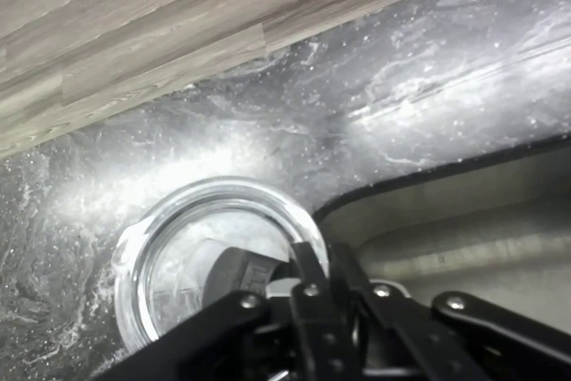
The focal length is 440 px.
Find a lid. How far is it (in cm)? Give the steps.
Pixel: (227, 212)
Opposite edges: (115, 286), (305, 211)
Size in pixels = sqrt((305 - 115)**2 + (286 - 211)**2) = 204 px
Physical size ~ 9.7 cm
Distance from the camera = focal length * physical size / size in pixels = 440 * 9.7 / 204 = 20.9 cm
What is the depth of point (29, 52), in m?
1.626
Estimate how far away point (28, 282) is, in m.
0.260
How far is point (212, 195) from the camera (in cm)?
21.5
